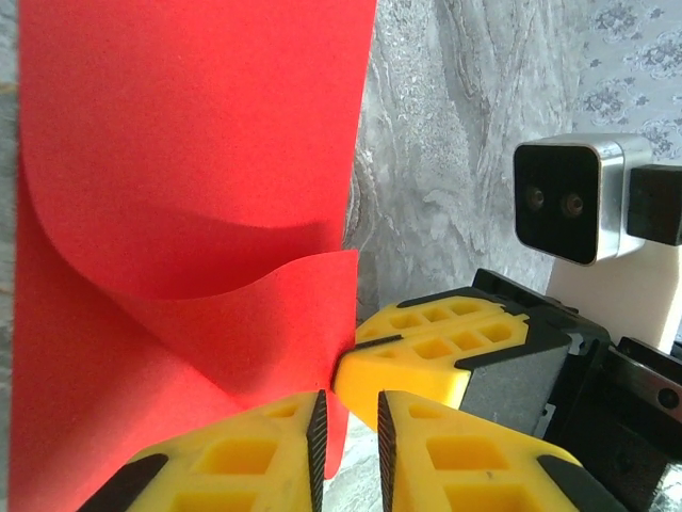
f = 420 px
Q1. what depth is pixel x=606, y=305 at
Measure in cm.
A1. 15.2cm

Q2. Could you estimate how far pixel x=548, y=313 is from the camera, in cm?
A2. 14.9cm

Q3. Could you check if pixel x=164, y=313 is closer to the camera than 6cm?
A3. No

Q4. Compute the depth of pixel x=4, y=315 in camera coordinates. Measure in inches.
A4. 2.8in

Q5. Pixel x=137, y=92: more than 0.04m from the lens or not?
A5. Yes

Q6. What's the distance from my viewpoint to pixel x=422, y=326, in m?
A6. 0.145m

